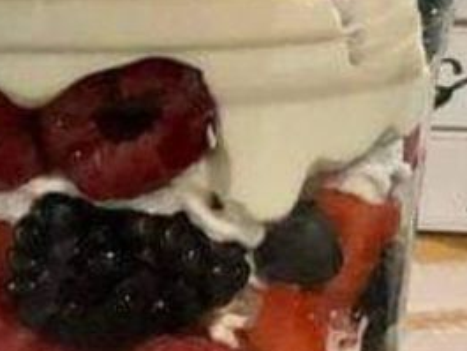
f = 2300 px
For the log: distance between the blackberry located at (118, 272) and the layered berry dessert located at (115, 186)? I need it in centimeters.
1.1
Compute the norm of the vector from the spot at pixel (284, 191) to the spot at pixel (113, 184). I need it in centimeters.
2.4
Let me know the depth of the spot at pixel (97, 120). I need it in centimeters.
29.1
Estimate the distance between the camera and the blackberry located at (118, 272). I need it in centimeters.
29.2
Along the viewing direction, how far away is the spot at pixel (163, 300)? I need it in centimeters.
29.4
